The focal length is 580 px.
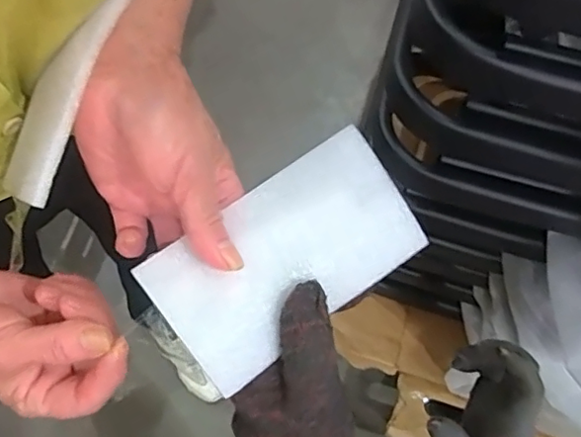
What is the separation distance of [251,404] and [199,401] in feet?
2.672

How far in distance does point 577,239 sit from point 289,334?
0.465 meters

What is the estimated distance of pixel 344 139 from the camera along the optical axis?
31.7cm

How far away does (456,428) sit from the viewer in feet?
1.395

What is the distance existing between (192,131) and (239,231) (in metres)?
0.056

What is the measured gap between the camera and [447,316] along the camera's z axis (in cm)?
99.4

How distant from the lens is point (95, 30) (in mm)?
247

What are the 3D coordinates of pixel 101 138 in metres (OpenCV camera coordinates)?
(-0.090, -0.037, 0.275)

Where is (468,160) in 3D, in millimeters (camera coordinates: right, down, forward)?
(183, -58, 606)

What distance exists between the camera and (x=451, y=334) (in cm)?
98.2

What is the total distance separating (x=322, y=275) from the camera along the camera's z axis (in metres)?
0.306

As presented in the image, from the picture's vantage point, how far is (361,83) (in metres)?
1.438

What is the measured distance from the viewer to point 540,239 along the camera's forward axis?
672 mm

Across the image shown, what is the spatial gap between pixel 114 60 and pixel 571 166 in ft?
1.461

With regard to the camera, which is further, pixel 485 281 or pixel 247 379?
pixel 485 281

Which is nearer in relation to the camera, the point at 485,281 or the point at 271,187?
the point at 271,187

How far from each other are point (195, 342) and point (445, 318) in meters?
0.789

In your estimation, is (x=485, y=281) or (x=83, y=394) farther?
(x=485, y=281)

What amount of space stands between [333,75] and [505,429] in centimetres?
115.1

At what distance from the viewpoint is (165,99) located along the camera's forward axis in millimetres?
262

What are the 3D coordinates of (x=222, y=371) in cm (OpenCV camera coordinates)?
(-3.4, 7.7, 28.3)
